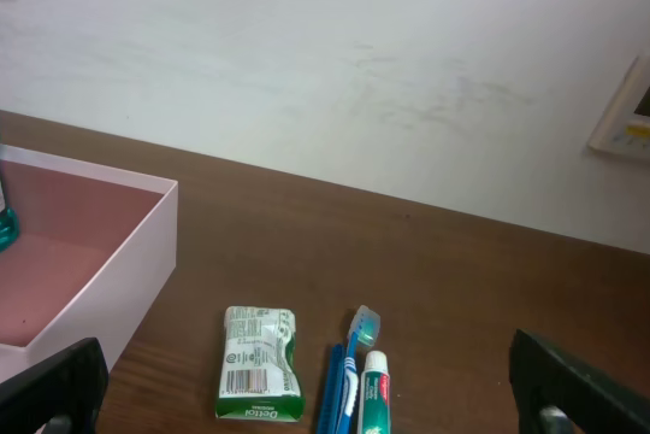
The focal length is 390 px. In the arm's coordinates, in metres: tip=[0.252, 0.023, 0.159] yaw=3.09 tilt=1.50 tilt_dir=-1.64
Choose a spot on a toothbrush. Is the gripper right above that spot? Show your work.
Toothbrush: pixel (366, 321)
Spot straight below the gripper: below the picture
Offset right in the picture: about 0.093 m
Offset up in the picture: about 0.190 m
Picture right, in the arm's axes = (cos(yaw), sin(yaw)) = (cos(3.09), sin(3.09)) = (-0.999, 0.052)
Picture up, in the arm's axes = (-sin(yaw), cos(yaw)) = (-0.052, -0.999)
Move = offset right * picture right + offset up * picture up = 0.093 * (-0.999, 0.052) + 0.190 * (-0.052, -0.999) = (-0.103, -0.185) m
Goal = tip + move = (0.252, 0.023) + (-0.103, -0.185) = (0.149, -0.162) m
Length of the move = sqrt((-0.103)^2 + (-0.185)^2) = 0.212 m
Lined up (within 0.02 m)? 0.212 >= 0.02, so no
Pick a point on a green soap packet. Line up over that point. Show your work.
Green soap packet: pixel (260, 391)
Spot straight below the gripper: below the picture
Offset right in the picture: about 0.004 m
Offset up in the picture: about 0.093 m
Picture right, in the arm's axes = (cos(yaw), sin(yaw)) = (cos(3.09), sin(3.09)) = (-0.999, 0.052)
Picture up, in the arm's axes = (-sin(yaw), cos(yaw)) = (-0.052, -0.999)
Move = offset right * picture right + offset up * picture up = 0.004 * (-0.999, 0.052) + 0.093 * (-0.052, -0.999) = (-0.009, -0.093) m
Goal = tip + move = (0.252, 0.023) + (-0.009, -0.093) = (0.243, -0.070) m
Length of the move = sqrt((-0.009)^2 + (-0.093)^2) = 0.093 m
Lined up before the move (within 0.02 m)? 0.093 >= 0.02, so no
